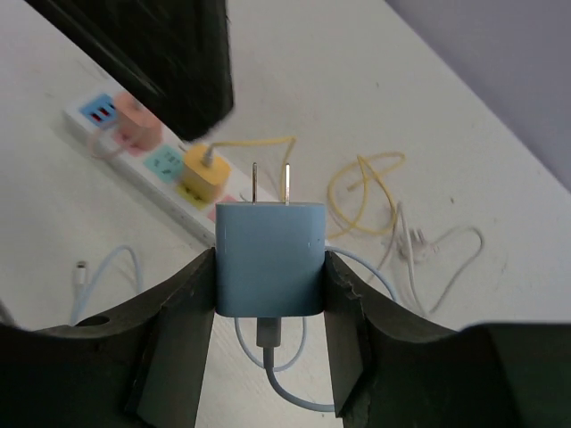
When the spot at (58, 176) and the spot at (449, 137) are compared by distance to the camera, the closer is the spot at (58, 176).
